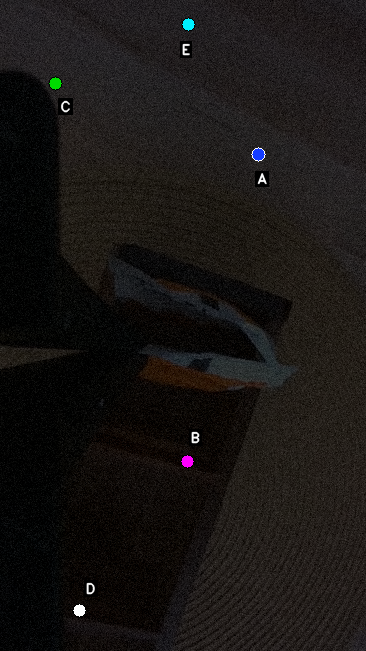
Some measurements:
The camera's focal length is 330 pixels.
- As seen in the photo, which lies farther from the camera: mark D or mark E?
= mark E
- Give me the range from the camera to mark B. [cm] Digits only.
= 15.1
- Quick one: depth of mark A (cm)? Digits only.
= 18.4
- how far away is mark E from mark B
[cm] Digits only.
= 22.2
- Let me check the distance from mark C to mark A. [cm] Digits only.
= 11.3
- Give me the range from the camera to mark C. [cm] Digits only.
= 16.9
